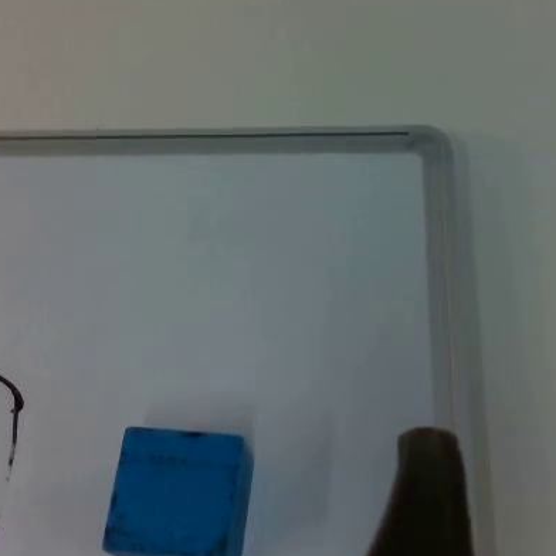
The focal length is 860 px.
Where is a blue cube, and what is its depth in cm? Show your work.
Location: (179, 494)
Opposite edges: (112, 492), (249, 504)
Span in pixels = √((249 − 112)² + (504 − 492)²) = 138 px
Physical span ≈ 6.0 cm
Depth = focal length × physical span ÷ span in pixels = 860 × 6.0 ÷ 138 = 37.4 cm
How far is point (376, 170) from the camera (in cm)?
48.1
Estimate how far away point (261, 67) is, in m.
0.520
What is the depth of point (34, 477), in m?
0.408
